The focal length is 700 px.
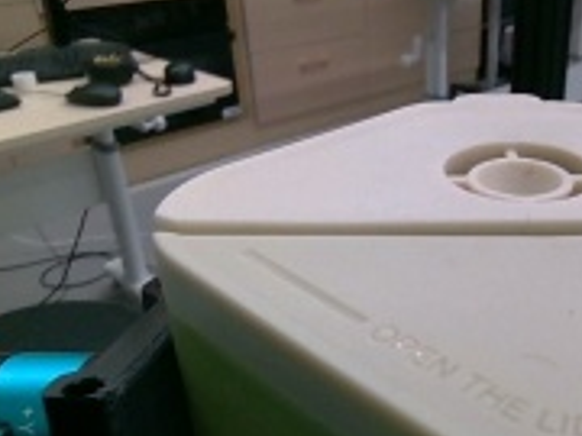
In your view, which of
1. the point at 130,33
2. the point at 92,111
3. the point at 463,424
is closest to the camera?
the point at 463,424

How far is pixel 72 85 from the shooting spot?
150.6cm

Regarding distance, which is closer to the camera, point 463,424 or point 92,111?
point 463,424

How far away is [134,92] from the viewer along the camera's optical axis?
4.733 ft

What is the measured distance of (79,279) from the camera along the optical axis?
219.9 centimetres

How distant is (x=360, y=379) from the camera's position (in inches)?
2.20

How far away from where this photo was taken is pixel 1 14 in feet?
7.62

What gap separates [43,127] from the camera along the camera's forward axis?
4.213 feet

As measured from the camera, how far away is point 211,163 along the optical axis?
9.515 ft

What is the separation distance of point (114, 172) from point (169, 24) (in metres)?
1.03

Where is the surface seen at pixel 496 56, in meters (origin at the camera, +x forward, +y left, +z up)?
(3.117, -0.923, 0.731)

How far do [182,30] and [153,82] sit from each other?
1.28 meters

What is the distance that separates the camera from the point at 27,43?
239.4 centimetres

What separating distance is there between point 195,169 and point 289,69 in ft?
1.87

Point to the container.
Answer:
(531, 382)

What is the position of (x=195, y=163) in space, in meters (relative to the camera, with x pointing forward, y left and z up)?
(2.851, 0.345, 0.203)

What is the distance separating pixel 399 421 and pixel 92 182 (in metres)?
1.85

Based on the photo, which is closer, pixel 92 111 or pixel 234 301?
pixel 234 301
